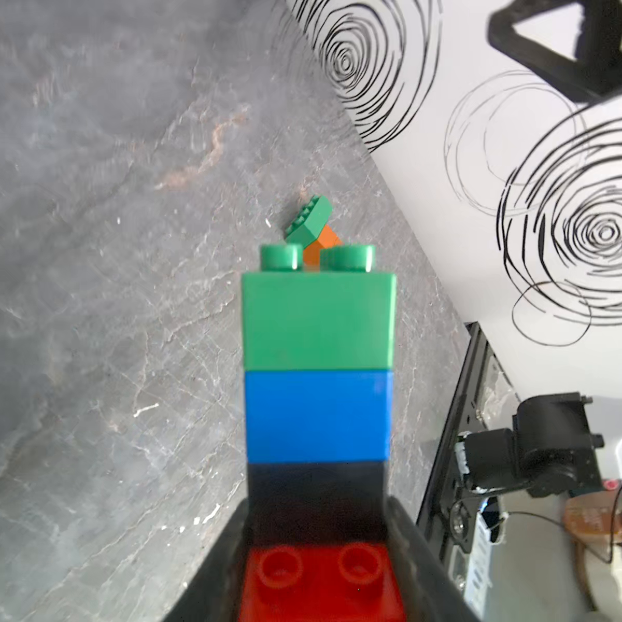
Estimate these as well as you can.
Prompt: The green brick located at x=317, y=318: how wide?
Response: 0.020 meters.

